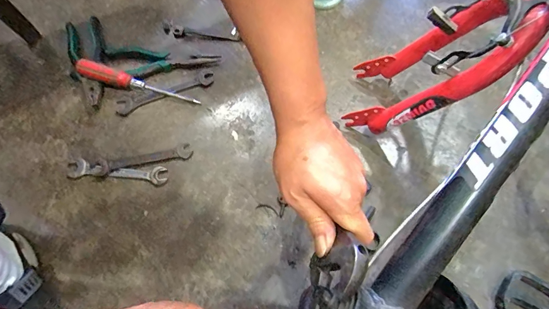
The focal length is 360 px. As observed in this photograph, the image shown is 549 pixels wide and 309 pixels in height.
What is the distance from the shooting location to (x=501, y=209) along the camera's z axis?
0.479m

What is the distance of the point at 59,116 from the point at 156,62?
0.175m

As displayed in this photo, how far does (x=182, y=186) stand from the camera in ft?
1.699

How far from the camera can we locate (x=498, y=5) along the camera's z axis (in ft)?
1.316

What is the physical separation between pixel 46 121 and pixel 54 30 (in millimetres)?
190

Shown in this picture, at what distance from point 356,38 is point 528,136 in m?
0.398

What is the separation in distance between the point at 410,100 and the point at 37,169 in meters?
0.541

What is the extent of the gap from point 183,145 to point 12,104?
308 mm

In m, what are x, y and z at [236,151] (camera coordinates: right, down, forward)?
(-0.056, -0.004, 0.538)

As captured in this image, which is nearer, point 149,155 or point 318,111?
point 318,111

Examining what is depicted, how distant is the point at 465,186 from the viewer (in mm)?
285

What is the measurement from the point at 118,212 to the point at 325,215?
324mm

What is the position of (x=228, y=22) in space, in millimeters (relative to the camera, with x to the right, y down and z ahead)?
(-83, -237, 642)

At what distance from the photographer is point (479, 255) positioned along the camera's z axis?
46.0 cm

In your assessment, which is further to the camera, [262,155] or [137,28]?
[137,28]

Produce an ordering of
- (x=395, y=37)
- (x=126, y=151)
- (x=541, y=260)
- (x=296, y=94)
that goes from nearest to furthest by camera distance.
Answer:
1. (x=296, y=94)
2. (x=541, y=260)
3. (x=126, y=151)
4. (x=395, y=37)

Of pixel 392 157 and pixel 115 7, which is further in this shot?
pixel 115 7

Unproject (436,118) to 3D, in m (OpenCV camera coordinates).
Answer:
(0.247, -0.054, 0.544)

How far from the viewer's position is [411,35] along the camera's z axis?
0.631 metres

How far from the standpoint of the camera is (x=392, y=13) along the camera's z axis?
0.652 metres

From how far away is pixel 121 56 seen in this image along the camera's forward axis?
2.018ft

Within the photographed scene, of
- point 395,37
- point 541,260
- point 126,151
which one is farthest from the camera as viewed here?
point 395,37

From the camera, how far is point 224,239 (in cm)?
48.4
